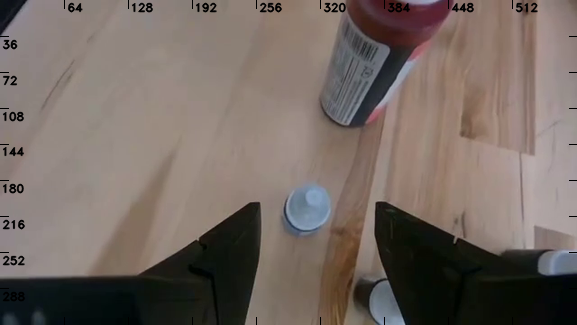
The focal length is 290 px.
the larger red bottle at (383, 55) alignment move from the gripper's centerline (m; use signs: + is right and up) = (0.021, 0.055)
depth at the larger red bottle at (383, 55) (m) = 0.103
